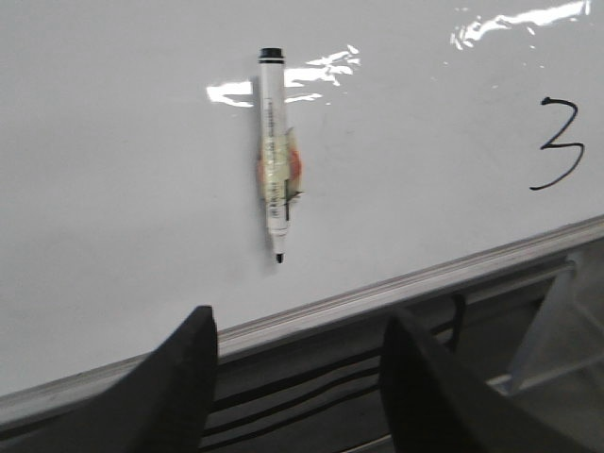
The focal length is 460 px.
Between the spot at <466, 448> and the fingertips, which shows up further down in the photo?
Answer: the spot at <466, 448>
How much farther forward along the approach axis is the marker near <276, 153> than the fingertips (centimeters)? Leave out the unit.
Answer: 18.6
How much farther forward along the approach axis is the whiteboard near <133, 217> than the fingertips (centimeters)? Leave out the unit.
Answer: 18.2
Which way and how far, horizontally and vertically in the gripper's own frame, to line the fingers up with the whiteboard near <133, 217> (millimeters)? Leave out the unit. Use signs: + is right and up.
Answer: (-106, -39)
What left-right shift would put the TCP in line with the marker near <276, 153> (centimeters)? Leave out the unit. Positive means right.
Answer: -1.4
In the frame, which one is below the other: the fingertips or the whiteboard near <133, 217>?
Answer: the fingertips
